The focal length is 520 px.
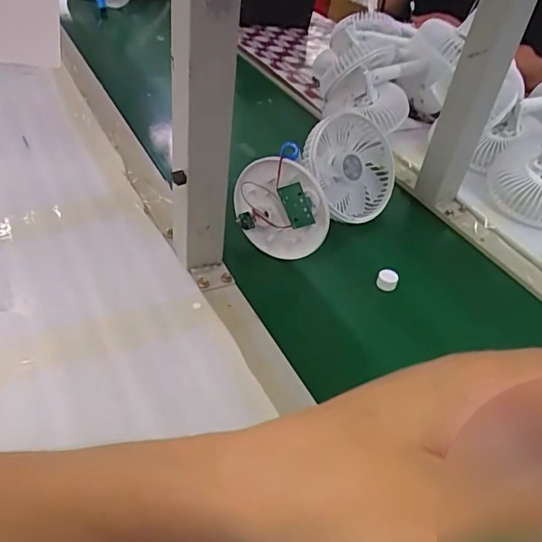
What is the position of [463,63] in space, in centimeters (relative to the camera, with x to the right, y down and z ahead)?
(20.9, -22.6, 56.4)

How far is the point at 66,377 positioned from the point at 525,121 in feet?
2.203

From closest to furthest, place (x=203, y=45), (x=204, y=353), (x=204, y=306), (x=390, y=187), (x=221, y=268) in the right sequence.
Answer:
(x=203, y=45) → (x=204, y=353) → (x=204, y=306) → (x=221, y=268) → (x=390, y=187)

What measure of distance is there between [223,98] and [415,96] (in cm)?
51.0

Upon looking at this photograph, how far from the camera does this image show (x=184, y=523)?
166mm

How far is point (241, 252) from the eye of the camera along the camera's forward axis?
656 mm

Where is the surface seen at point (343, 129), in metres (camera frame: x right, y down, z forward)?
(0.086, -0.168, 0.616)

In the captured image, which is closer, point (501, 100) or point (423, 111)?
point (501, 100)

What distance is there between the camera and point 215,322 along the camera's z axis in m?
0.467

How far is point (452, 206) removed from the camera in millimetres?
671

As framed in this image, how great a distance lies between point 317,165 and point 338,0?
173.9 centimetres

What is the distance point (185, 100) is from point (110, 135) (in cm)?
40.9

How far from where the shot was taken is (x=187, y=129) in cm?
42.7

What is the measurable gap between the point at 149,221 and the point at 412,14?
2.745 ft

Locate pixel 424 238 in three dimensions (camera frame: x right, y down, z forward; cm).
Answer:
(21.1, -4.5, 71.0)

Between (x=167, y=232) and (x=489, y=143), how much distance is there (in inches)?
18.26

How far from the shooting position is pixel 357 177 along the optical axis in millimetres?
626

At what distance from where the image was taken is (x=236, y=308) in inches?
19.75

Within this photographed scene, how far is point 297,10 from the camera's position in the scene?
1.075 meters

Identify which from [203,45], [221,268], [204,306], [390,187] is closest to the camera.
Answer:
[203,45]

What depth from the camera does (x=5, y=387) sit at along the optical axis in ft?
1.297

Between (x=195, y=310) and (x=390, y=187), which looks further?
(x=390, y=187)

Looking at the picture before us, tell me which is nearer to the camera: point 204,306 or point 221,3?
point 221,3
